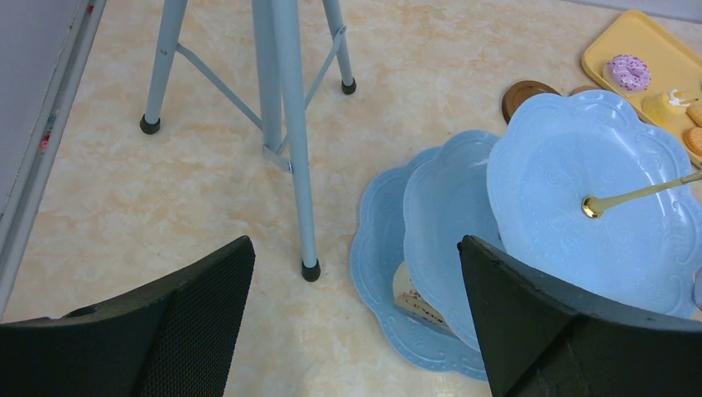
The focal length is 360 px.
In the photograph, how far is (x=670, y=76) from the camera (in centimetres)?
61.1

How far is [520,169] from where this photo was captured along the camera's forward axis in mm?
224

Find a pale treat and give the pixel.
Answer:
(414, 298)

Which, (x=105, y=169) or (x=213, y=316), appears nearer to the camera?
(x=213, y=316)

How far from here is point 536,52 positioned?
0.574 metres

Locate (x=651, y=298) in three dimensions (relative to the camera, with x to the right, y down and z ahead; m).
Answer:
(0.173, 0.059, 0.207)

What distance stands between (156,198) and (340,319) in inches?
9.22

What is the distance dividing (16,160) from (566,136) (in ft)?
1.730

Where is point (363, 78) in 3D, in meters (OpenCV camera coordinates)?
(0.009, -0.165, 0.489)

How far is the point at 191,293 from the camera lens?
0.093 meters

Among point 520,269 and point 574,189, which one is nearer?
point 520,269

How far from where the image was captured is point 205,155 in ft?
1.337

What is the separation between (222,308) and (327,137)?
0.350 metres

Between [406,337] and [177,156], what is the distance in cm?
31.7

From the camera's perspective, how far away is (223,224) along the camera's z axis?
0.383 m

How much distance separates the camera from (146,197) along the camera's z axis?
14.89 inches

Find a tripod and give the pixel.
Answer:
(286, 123)

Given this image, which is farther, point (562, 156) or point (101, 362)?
point (562, 156)

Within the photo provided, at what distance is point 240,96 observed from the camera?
0.443 meters
